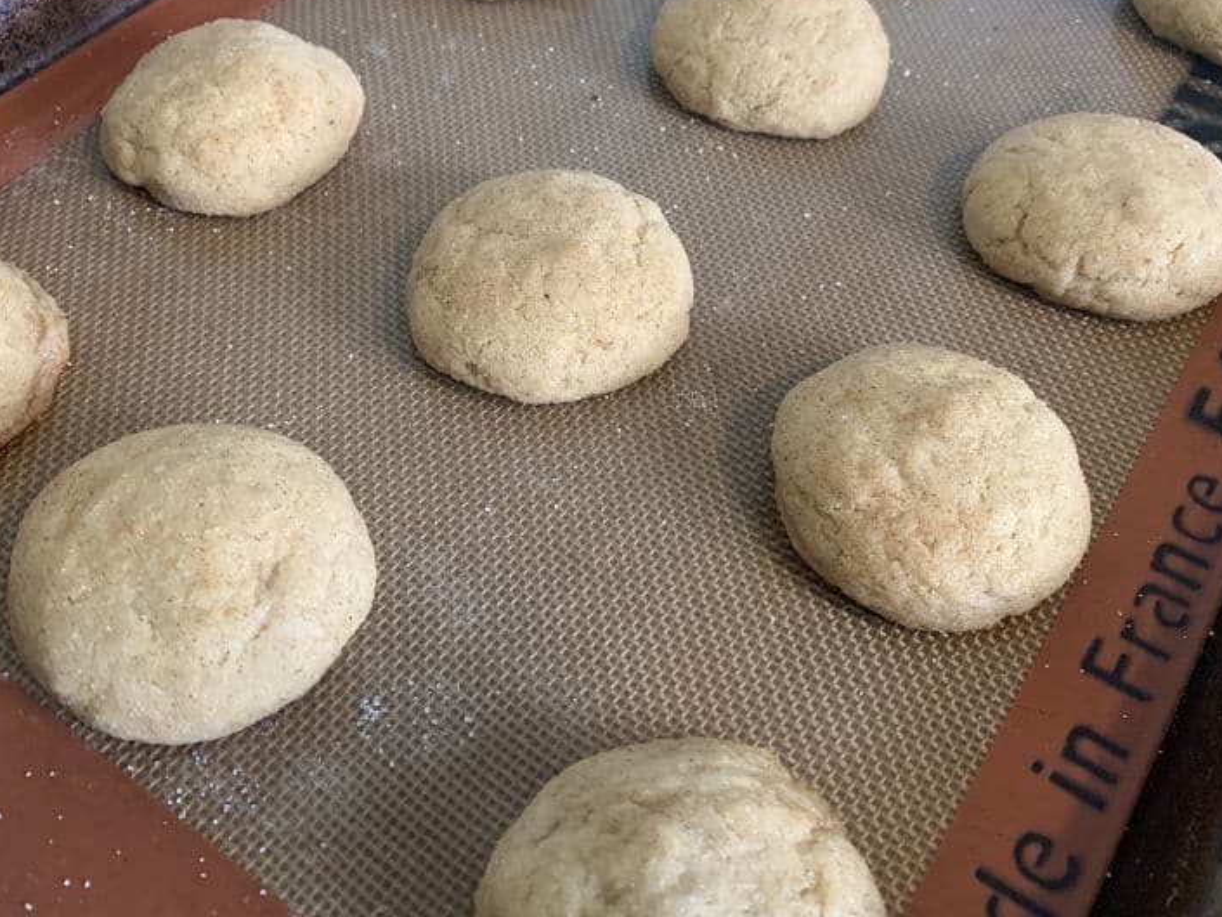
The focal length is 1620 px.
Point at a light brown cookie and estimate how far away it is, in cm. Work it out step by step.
Position in the image: (188, 581)
Edges: (11, 630), (364, 533)
Size in the image = sqrt((364 - 11)^2 + (630 - 533)^2) = 366 px
Real size ≈ 6.0 cm
Distance from the camera = focal length * real size / size in the image = 1620 * 6.0 / 366 = 26.6 cm
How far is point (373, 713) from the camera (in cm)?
27.3
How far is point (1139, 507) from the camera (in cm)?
30.2
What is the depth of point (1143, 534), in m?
0.298
